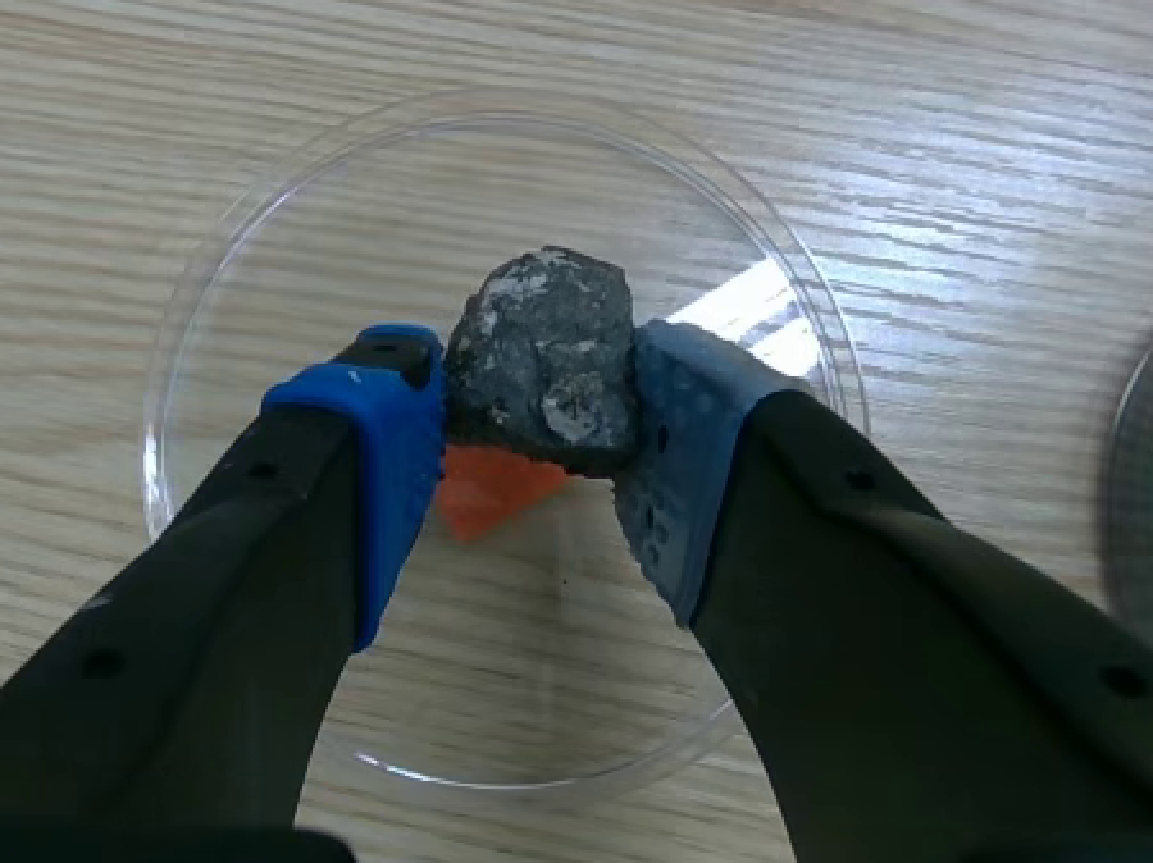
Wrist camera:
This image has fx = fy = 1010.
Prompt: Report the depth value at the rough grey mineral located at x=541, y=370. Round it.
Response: Roughly 13cm from the viewpoint.

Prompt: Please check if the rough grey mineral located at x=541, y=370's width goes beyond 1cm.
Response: Yes.

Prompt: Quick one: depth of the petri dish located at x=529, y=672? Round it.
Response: Roughly 13cm.

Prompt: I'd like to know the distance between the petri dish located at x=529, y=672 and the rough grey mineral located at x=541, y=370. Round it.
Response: It comes to 4cm.

